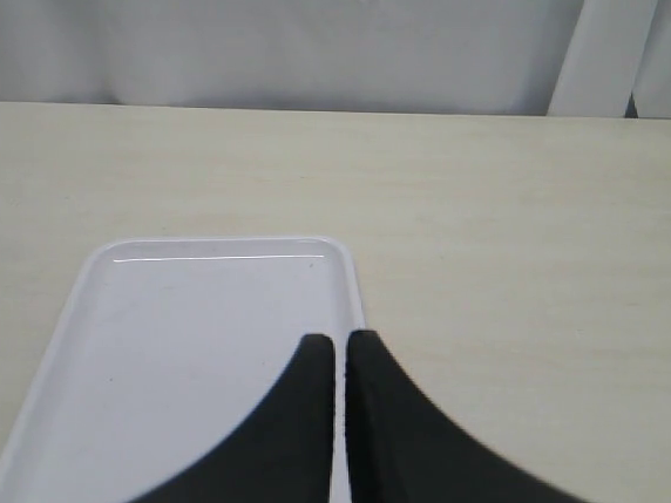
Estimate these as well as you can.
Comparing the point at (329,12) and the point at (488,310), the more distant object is the point at (329,12).
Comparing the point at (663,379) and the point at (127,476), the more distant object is the point at (663,379).
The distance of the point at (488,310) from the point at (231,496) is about 379 millimeters.
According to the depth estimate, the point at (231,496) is 60 millimeters from the camera.
